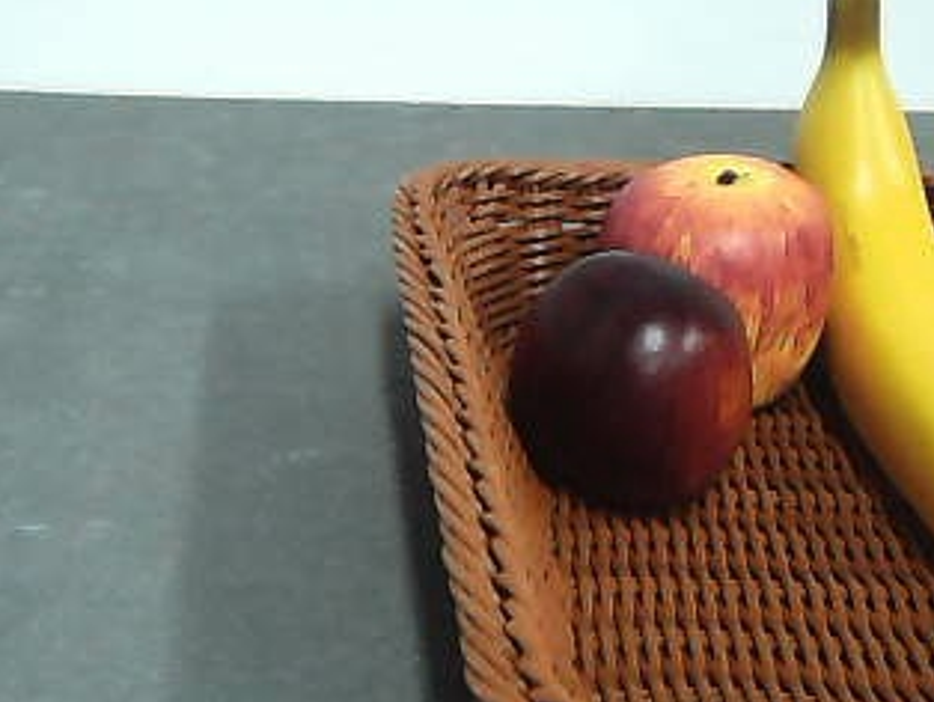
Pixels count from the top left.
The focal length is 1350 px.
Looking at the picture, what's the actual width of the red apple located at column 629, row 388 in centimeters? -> approx. 6.3 centimeters
